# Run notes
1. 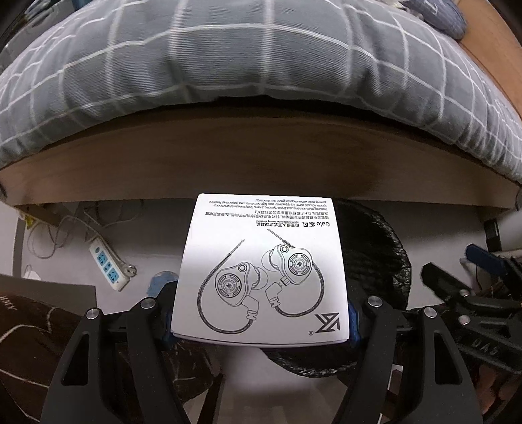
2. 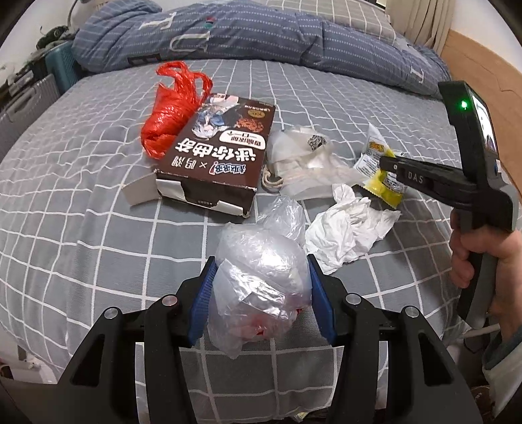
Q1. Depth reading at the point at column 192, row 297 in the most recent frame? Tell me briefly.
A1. I'd estimate 7.7 cm.

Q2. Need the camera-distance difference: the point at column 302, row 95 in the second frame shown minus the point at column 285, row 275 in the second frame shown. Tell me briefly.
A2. Roughly 31.2 cm farther from the camera.

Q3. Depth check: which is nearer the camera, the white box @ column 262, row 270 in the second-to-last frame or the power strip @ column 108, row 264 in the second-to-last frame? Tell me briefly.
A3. Closer: the white box

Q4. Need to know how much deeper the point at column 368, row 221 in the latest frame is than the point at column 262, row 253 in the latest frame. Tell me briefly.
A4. Estimated 8.3 cm.

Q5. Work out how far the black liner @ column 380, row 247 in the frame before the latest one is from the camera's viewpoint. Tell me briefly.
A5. Roughly 32.1 cm from the viewpoint.

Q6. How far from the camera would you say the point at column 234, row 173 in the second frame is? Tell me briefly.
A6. About 16.3 cm.

